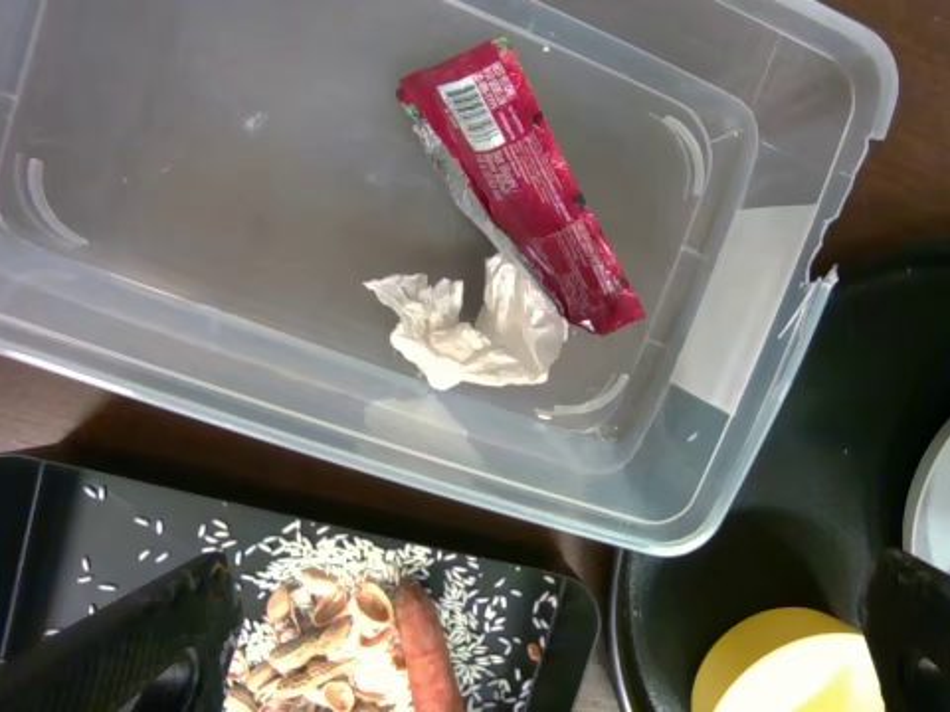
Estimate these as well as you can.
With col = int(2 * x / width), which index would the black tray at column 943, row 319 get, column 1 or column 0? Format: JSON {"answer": "column 1"}
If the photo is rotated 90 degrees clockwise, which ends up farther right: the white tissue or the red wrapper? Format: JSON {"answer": "the red wrapper"}
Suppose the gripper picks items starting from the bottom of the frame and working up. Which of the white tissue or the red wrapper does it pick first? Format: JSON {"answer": "the white tissue"}
